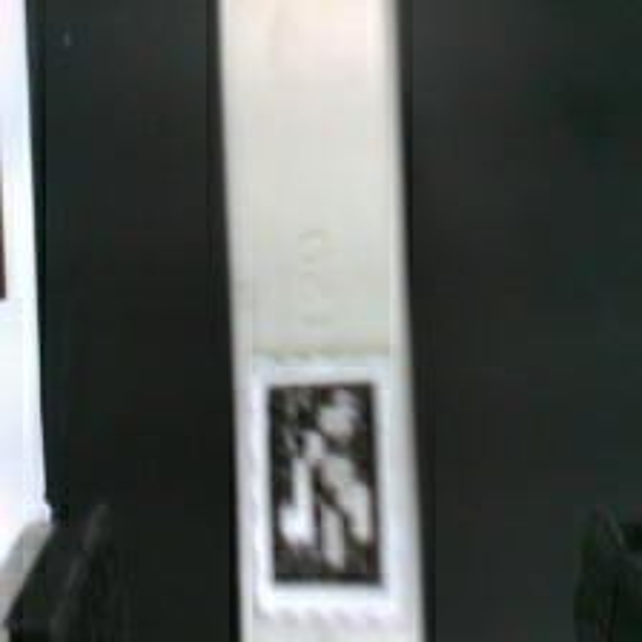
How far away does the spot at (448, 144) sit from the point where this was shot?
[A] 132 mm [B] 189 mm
[A]
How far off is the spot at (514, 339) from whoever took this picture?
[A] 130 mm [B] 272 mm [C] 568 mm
[A]
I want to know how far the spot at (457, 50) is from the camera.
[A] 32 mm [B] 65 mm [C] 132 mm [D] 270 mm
[C]
